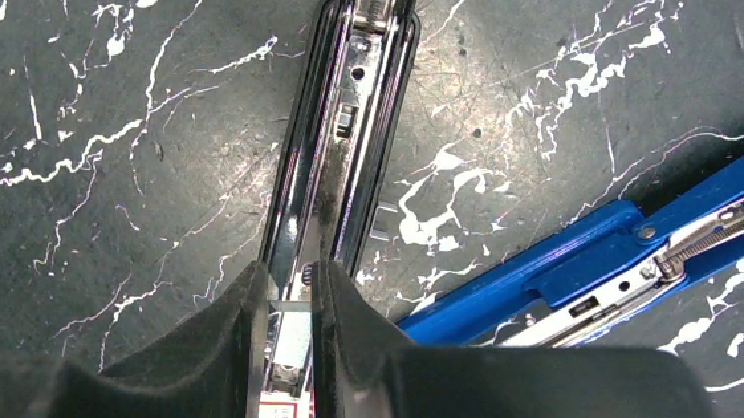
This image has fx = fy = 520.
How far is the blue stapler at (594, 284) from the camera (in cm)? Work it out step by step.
Actual span ≈ 3.9 cm
Endpoints: (565, 230), (616, 325)
Apparent span = √((616 - 565)² + (325 - 230)²) = 108 px
Depth = focal length × actual span / apparent span = 520 × 3.9 / 108 = 18.8 cm
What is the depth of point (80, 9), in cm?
19.0
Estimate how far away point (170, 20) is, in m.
0.189
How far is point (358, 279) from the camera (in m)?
0.217
